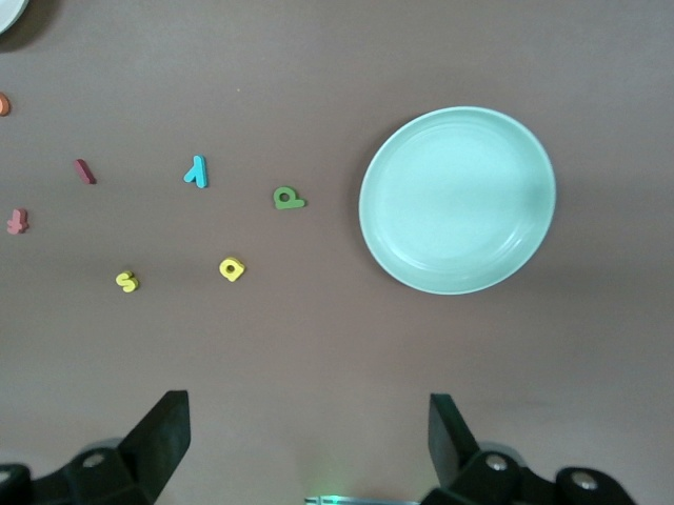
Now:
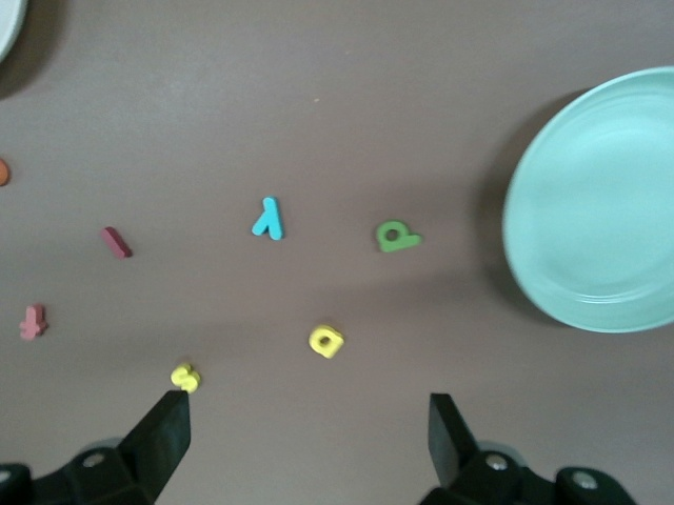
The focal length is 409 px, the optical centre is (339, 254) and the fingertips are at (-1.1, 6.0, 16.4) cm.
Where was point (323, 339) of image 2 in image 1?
[229, 267]
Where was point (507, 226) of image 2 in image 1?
[361, 205]
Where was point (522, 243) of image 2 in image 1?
[372, 219]
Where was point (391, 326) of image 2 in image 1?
[279, 264]
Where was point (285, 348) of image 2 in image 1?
[201, 270]
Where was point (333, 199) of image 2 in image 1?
[244, 164]
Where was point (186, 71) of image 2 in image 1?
[147, 53]
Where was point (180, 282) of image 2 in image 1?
[129, 209]
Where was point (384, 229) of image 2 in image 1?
[279, 192]
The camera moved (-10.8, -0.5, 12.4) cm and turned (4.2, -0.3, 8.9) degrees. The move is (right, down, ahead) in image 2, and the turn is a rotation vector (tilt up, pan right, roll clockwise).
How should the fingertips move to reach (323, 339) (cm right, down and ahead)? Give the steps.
In image 1: (229, 267)
Lens distortion: small
Corrected for the turn = (229, 267) rotated by (-4.2, 0.3, -8.9) degrees = (236, 314)
Parallax in x = 236 − 323 = -87 px
Pixels from centre = 236 − 339 = -103 px
Depth = (focal length × move right − pixels from centre × move ahead) ÷ parallax = (409 × (-10.8) − (-103) × 12.4) ÷ (-87) = (-4417.2 − (-1277.2)) ÷ (-87) = -3140 ÷ (-87) = 36.1 cm
Right of the camera = (x − centre x) × depth ÷ focal length = (323 − 339) × 36.1 ÷ 409 = -1.4 cm
Down from the camera = (y − centre y) × depth ÷ focal length = (339 − 254) × 36.1 ÷ 409 = 7.5 cm
Offset = (right, down, depth) − fingertips = (-1.4, 7.5, 36.1) − (-1.1, 6.0, 16.4) = (-0.3, 1.5, 19.7) cm
Would closing now pinch that exact spot? no
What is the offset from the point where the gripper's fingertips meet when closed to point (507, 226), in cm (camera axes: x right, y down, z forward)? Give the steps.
In image 1: (361, 205)
Lens distortion: small
Corrected for the turn = (361, 205) rotated by (-4.2, 0.3, -8.9) degrees = (358, 232)
Parallax in x = 358 − 507 = -149 px
Pixels from centre = 358 − 339 = 19 px
Depth = (focal length × move right − pixels from centre × move ahead) ÷ parallax = (409 × (-10.8) − 19 × 12.4) ÷ (-149) = (-4417.2 − 235.6) ÷ (-149) = -4652.8 ÷ (-149) = 31.2 cm
Right of the camera = (x − centre x) × depth ÷ focal length = (507 − 339) × 31.2 ÷ 409 = 12.8 cm
Down from the camera = (y − centre y) × depth ÷ focal length = (226 − 254) × 31.2 ÷ 409 = -2.1 cm
Offset = (right, down, depth) − fingertips = (12.8, -2.1, 31.2) − (-1.1, 6.0, 16.4) = (13.9, -8.1, 14.8) cm
Would closing now pinch that exact spot? no
